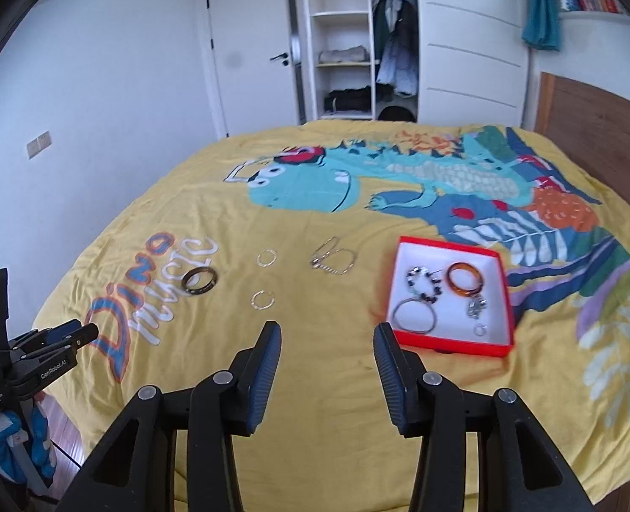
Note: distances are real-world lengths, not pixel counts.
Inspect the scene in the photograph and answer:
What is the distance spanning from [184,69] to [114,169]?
112.4cm

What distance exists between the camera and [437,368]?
308mm

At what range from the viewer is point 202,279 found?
1.608 feet

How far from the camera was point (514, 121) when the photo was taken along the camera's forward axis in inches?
45.54

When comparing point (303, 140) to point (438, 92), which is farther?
point (438, 92)

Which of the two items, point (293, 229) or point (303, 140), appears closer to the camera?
point (293, 229)

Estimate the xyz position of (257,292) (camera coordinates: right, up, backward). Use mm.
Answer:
(-102, -64, -450)

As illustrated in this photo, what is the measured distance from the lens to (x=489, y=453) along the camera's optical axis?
0.152ft

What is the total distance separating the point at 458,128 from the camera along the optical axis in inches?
41.52

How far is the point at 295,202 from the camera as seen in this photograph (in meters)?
0.656

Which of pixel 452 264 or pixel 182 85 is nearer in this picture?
pixel 452 264

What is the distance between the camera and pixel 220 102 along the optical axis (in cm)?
208.7

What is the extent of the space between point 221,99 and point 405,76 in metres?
1.709

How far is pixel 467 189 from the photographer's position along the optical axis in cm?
63.5

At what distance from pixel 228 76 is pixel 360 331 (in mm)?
2455

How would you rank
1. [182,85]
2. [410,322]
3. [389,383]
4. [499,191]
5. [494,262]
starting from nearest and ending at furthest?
[389,383] < [410,322] < [494,262] < [499,191] < [182,85]

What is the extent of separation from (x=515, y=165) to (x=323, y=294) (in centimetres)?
85.1

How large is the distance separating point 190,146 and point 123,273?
6.204ft

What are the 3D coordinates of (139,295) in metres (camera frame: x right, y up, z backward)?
(-0.368, -0.081, -0.452)

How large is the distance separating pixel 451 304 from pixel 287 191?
0.510m

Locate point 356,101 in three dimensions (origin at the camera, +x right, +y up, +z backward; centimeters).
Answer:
(26.3, 103.8, -151.9)

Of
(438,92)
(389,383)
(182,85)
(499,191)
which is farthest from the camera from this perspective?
(182,85)

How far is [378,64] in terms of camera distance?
128.4cm
